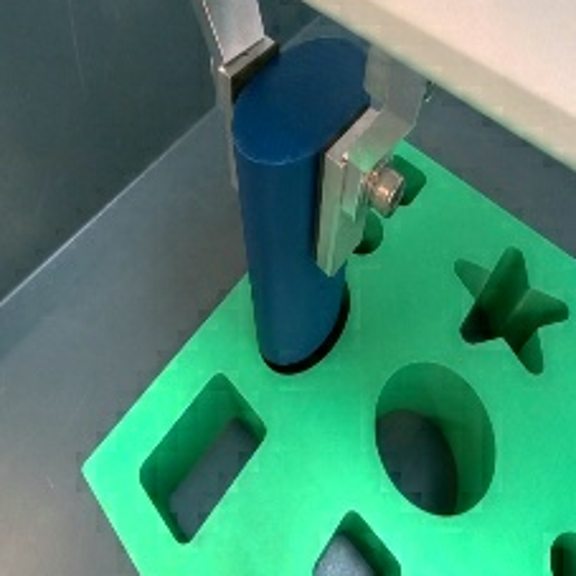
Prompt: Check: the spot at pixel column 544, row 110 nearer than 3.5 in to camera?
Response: yes

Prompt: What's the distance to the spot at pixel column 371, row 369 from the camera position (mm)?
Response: Roughly 194 mm from the viewpoint.

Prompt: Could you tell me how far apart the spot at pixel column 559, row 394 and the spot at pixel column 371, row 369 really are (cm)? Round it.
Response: About 9 cm apart.

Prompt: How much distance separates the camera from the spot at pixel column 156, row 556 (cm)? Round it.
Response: 16 cm, roughly.

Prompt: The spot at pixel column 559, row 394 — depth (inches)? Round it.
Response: Depth: 7 in.

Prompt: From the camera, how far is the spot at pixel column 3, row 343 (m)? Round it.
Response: I'd say 0.26 m.

